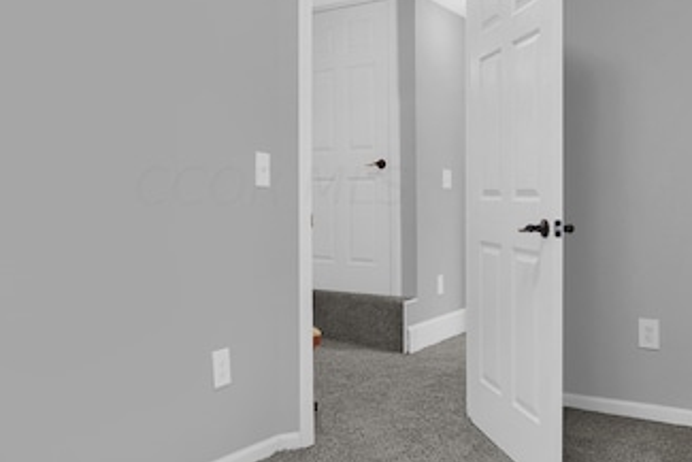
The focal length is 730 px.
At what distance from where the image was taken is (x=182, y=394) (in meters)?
2.37

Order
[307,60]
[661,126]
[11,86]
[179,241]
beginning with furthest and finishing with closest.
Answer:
[661,126]
[307,60]
[179,241]
[11,86]

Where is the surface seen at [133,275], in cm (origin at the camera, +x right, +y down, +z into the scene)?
(-65, 13, 218)

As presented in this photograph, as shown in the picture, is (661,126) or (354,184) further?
(354,184)

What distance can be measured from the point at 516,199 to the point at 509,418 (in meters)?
0.80

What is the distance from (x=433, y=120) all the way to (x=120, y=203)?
311 cm

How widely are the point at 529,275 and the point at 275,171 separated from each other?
0.97 metres

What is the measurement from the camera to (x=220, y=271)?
2.52 metres

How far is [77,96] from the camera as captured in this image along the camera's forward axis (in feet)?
6.45

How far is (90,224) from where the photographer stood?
79.9 inches

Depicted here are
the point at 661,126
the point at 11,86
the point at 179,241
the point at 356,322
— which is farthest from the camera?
the point at 356,322

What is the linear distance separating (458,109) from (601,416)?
2.43 m

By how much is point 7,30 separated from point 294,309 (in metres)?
1.50

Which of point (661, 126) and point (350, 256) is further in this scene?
point (350, 256)

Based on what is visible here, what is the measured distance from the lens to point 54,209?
1.92 meters

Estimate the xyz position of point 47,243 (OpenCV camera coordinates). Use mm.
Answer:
(-805, 35, 1910)

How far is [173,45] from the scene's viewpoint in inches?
89.6

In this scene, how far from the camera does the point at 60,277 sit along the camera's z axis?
1.95 meters

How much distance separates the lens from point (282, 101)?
2752 mm

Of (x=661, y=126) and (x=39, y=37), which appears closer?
(x=39, y=37)

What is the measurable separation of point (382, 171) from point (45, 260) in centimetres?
313

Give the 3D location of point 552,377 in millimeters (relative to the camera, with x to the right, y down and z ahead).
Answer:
(646, 461, 2448)

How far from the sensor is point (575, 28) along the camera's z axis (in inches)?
137
